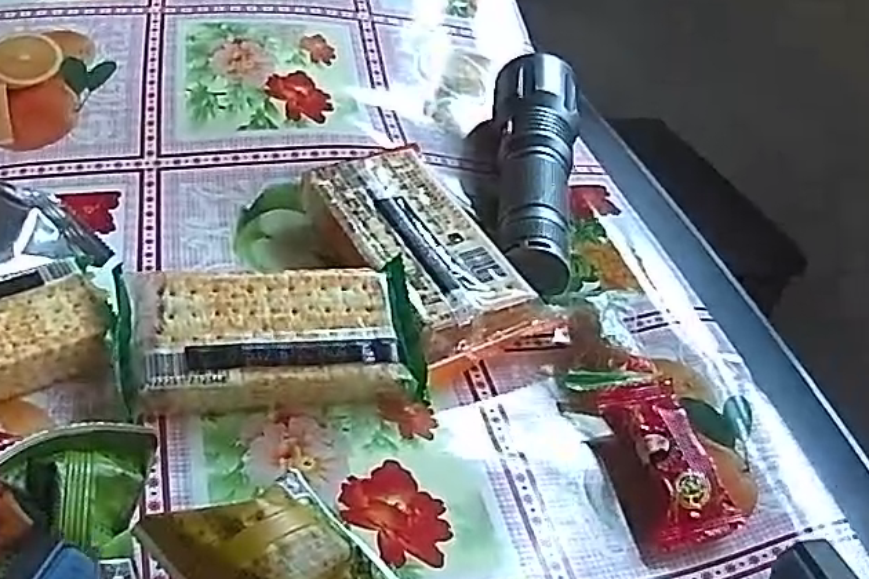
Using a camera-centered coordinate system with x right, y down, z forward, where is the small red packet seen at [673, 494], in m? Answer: (0.081, 0.064, 0.272)
